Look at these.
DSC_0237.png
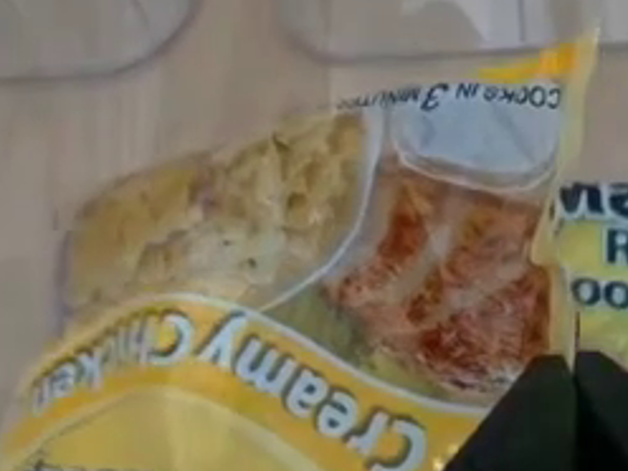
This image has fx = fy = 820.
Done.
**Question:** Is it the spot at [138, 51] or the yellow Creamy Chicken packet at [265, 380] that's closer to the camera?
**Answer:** The yellow Creamy Chicken packet at [265, 380].

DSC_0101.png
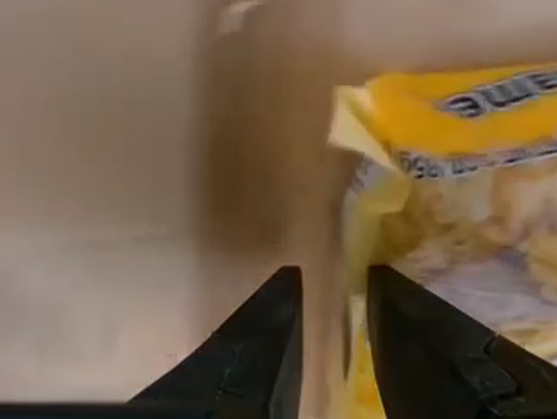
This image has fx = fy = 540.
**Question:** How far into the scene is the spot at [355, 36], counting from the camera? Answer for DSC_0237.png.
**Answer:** 23.6 cm.

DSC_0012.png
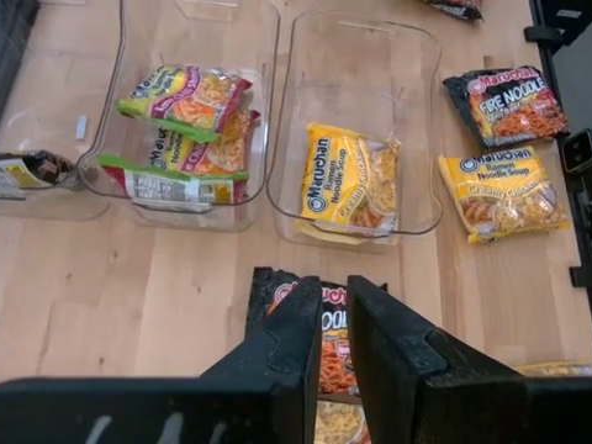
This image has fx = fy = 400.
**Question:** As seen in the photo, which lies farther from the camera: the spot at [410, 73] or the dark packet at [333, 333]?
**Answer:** The spot at [410, 73].

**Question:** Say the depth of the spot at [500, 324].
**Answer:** 44.6 cm.

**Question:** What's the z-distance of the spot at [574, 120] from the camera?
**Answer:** 164.4 cm.

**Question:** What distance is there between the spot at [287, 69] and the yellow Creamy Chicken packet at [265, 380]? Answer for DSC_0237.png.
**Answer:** 13.1 cm.

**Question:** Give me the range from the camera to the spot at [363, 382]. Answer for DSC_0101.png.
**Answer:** 10.6 cm.

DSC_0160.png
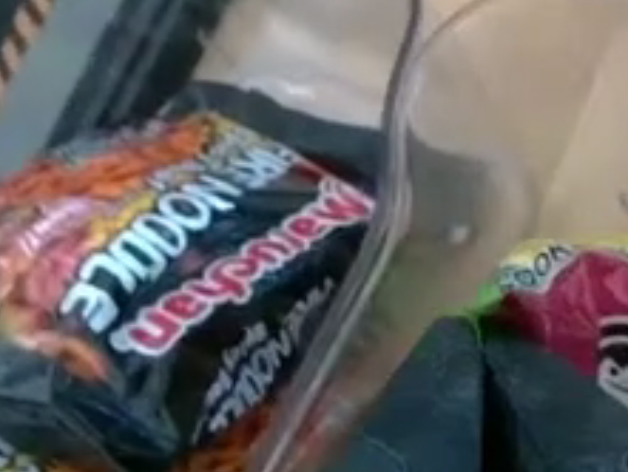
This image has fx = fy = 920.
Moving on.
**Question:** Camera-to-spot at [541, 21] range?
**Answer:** 28.3 cm.

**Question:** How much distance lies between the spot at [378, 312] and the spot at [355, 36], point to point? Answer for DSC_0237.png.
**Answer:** 13.3 cm.

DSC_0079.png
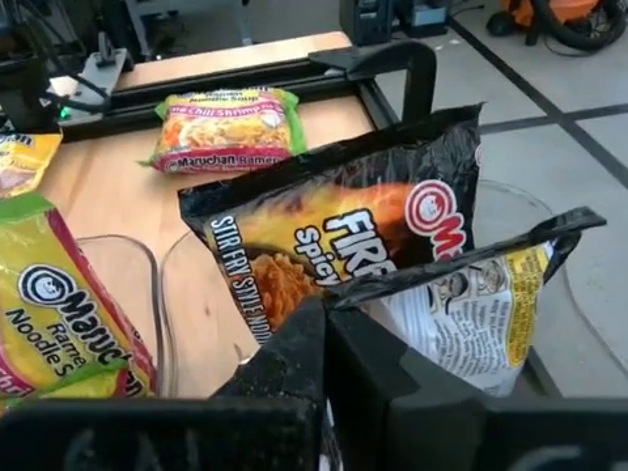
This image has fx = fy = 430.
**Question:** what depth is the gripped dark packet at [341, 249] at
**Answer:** 17.6 cm.

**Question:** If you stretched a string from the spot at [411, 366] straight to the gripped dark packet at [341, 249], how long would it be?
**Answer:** 10.9 cm.

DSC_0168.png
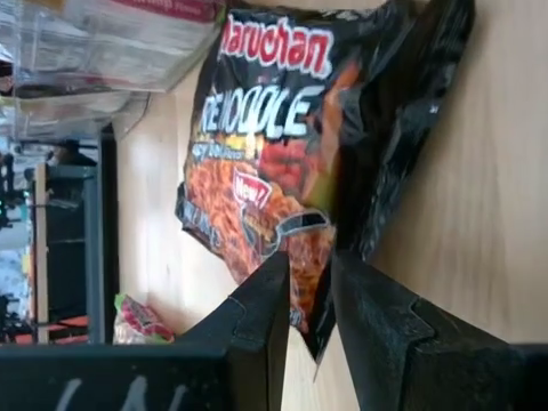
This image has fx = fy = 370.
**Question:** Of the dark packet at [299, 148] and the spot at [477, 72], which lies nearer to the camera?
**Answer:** The spot at [477, 72].

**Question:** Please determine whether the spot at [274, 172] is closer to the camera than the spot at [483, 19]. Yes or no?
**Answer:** No.

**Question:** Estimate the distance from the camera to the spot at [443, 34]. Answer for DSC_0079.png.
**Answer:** 259.1 cm.

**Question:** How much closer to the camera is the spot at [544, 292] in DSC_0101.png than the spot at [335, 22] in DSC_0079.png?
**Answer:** 271.4 cm.

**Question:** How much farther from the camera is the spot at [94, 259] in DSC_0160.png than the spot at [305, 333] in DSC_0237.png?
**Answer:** 11.3 cm.

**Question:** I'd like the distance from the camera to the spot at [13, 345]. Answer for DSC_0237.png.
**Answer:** 21.5 cm.

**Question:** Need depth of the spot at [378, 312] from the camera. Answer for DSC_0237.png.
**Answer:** 12.1 cm.

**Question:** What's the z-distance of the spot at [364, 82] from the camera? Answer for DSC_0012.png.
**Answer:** 55.0 cm.

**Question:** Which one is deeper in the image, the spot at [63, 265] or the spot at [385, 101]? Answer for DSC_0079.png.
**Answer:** The spot at [385, 101].

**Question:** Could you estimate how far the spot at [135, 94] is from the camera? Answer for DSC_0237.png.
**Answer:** 24.0 cm.

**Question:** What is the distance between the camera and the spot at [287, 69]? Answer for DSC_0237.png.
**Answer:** 23.5 cm.

